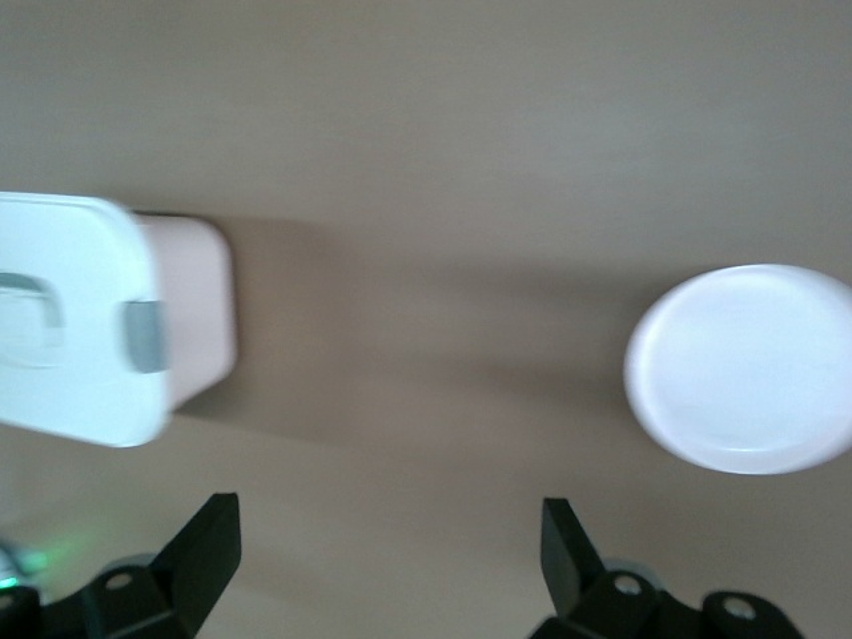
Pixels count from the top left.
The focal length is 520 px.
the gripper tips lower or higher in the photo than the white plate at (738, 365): lower
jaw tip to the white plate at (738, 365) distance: 397 mm
